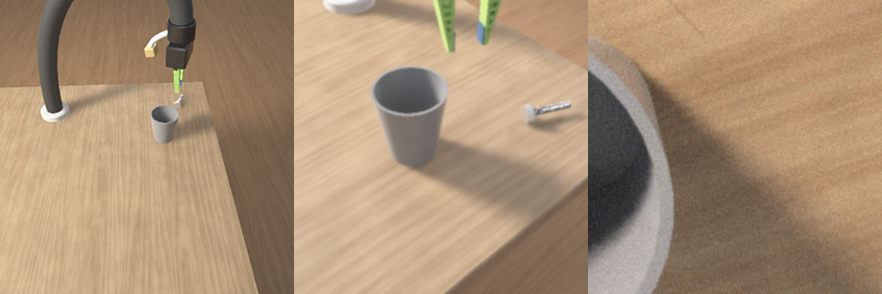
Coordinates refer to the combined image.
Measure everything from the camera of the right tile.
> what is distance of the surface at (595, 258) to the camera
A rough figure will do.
approx. 20 cm
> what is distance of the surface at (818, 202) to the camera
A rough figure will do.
approx. 25 cm
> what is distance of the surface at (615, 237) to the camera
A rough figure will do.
approx. 20 cm
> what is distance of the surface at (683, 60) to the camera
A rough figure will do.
approx. 24 cm
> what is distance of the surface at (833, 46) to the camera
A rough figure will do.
approx. 24 cm
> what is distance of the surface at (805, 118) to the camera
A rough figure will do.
approx. 25 cm
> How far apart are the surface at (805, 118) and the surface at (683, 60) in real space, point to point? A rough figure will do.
approx. 4 cm
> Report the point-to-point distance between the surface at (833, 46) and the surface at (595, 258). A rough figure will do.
approx. 10 cm
